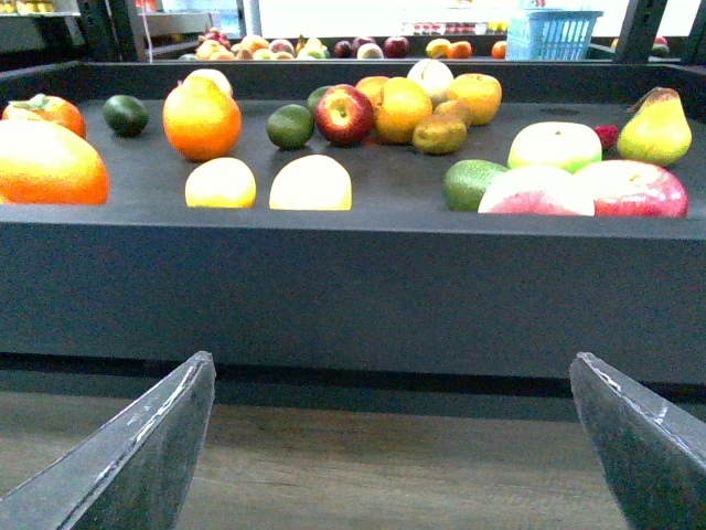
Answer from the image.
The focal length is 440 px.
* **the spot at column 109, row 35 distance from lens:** 973 mm
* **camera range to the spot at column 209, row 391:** 99 mm
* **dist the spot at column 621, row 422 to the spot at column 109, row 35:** 1205 mm
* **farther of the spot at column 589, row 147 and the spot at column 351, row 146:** The spot at column 351, row 146
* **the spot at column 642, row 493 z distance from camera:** 78 mm
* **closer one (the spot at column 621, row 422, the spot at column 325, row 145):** The spot at column 621, row 422
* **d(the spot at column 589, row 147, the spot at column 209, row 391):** 448 mm
